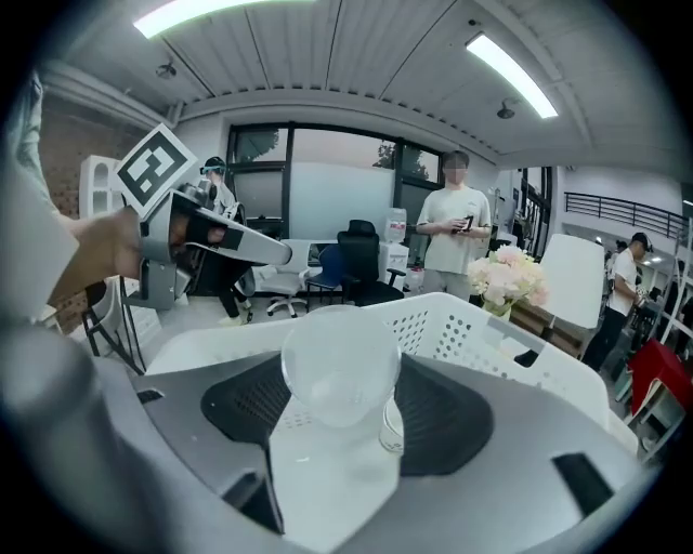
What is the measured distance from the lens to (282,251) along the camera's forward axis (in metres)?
0.173

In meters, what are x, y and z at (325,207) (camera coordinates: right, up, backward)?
(-0.327, 1.006, -2.321)

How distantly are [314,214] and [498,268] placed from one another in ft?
7.896

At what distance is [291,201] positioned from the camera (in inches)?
86.54

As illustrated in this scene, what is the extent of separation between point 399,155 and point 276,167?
1.897 metres

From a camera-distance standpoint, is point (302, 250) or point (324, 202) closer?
point (302, 250)

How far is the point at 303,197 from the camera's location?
2.217 metres

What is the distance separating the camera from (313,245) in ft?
8.175

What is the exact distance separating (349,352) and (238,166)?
2.871 m

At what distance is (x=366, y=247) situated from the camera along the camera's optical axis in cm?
172.1

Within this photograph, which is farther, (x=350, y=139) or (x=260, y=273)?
(x=350, y=139)

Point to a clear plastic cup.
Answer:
[339, 368]

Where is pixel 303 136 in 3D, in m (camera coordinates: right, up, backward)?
(-0.640, 2.025, -1.940)

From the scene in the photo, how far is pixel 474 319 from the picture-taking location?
0.620ft

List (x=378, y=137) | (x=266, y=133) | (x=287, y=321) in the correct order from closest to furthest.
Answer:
(x=287, y=321) → (x=266, y=133) → (x=378, y=137)

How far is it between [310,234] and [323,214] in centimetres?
35.2

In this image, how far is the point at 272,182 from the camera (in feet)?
6.815

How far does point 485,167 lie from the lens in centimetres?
218.2
